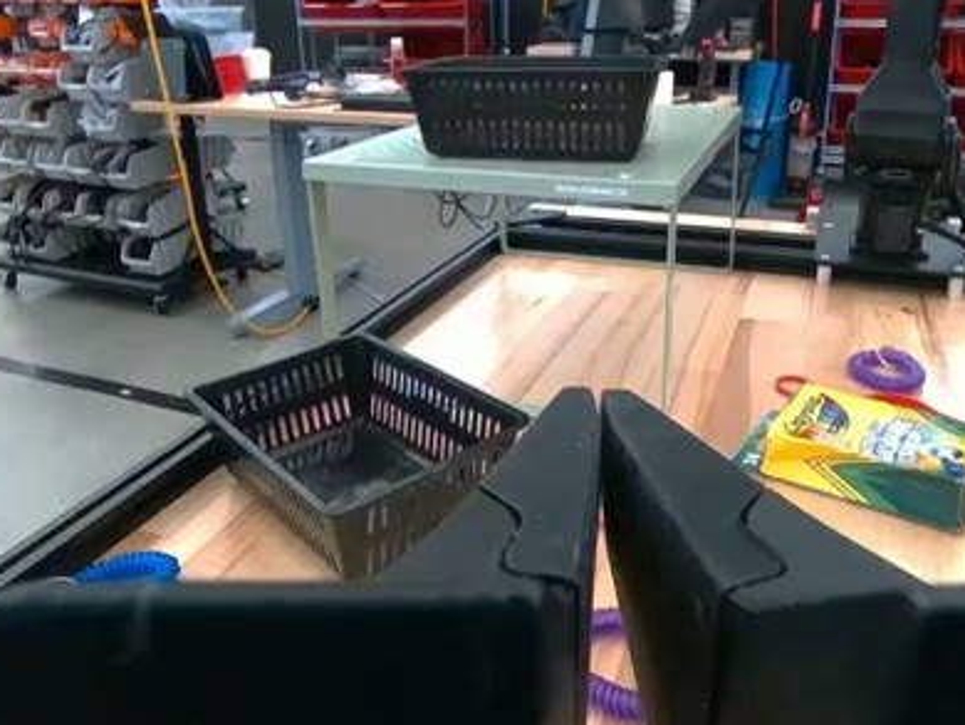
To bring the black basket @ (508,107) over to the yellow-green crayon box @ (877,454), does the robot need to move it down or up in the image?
down
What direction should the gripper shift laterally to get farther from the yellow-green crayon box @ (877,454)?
left
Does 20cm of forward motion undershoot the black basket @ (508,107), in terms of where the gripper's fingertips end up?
yes
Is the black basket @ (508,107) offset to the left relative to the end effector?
yes
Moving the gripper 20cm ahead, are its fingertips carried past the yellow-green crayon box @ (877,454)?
no
